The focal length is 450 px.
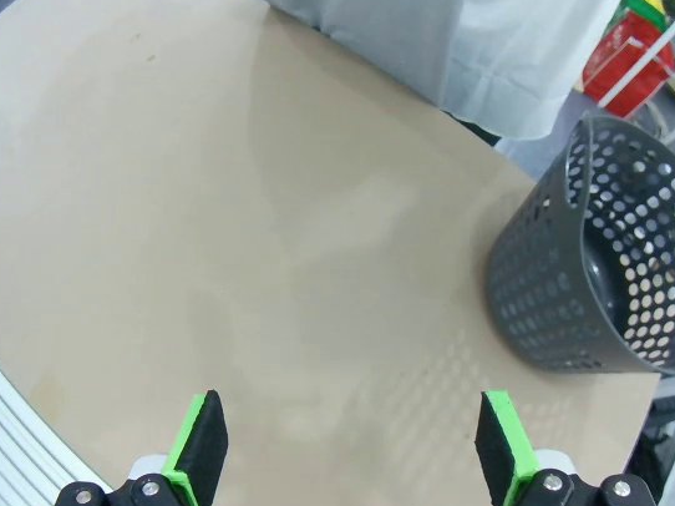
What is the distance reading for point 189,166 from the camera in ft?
1.62

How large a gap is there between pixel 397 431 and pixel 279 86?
0.43 metres

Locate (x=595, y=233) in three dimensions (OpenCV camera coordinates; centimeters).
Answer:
(33.0, -2.8, 51.4)

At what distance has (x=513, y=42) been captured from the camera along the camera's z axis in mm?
450

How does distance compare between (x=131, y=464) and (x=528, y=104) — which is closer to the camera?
(x=131, y=464)

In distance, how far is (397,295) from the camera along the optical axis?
47.7 cm

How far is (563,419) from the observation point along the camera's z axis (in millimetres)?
456

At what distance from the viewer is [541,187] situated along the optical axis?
1.215 ft

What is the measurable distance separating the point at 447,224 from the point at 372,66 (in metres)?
0.25

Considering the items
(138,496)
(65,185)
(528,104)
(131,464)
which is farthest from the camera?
(528,104)

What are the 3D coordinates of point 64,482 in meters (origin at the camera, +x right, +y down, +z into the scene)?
(-0.362, 0.292, 0.459)

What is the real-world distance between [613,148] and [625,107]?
1927mm

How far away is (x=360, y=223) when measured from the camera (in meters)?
0.50

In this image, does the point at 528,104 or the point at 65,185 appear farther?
the point at 528,104

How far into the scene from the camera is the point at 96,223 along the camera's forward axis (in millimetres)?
456

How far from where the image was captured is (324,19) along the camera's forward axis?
0.56 meters

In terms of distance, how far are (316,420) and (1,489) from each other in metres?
0.48

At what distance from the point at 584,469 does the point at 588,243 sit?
0.29 metres

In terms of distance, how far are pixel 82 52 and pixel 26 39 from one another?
0.14 metres

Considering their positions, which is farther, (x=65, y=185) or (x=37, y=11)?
(x=37, y=11)

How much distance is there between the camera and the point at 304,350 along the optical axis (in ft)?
1.45

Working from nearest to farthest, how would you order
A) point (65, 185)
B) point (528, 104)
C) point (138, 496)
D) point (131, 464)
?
point (138, 496)
point (131, 464)
point (65, 185)
point (528, 104)

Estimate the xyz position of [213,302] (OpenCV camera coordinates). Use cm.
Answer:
(-12.6, 4.9, 44.7)
